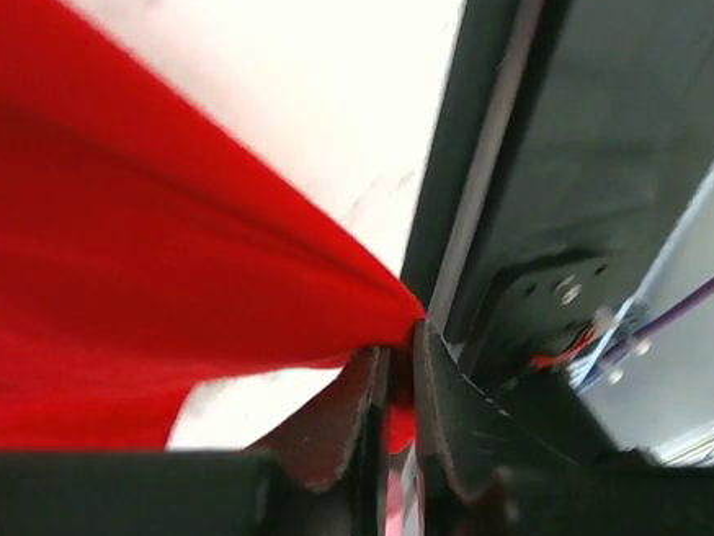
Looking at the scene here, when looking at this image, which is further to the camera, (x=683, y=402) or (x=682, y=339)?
(x=683, y=402)

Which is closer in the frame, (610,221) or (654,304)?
(610,221)

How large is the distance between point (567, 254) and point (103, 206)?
0.20 m

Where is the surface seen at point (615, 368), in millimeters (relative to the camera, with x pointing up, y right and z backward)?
(-64, 164, -396)

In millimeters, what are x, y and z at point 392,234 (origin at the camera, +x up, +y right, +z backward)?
(12, 13, -223)

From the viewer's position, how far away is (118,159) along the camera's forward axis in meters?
0.14

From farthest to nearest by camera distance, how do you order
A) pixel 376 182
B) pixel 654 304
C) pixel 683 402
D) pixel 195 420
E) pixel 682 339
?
pixel 683 402
pixel 682 339
pixel 654 304
pixel 195 420
pixel 376 182

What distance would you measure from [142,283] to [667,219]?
0.783ft

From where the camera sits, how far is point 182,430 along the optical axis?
0.830ft

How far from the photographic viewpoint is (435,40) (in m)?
0.17

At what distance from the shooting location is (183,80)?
15.2 cm

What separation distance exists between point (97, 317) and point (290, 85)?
0.07m

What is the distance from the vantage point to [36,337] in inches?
6.17

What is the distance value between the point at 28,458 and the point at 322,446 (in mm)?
49

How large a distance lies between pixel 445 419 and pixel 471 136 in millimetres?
139

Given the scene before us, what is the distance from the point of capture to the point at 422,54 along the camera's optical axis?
174 mm

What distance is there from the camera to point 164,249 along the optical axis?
0.16m

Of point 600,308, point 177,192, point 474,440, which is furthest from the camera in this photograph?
point 600,308

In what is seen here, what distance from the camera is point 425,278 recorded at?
0.26 metres

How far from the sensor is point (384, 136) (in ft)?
0.62

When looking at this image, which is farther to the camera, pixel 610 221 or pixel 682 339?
pixel 682 339

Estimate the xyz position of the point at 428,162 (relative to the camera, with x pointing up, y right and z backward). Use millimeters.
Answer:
(34, 23, -206)

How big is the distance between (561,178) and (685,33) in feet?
0.21
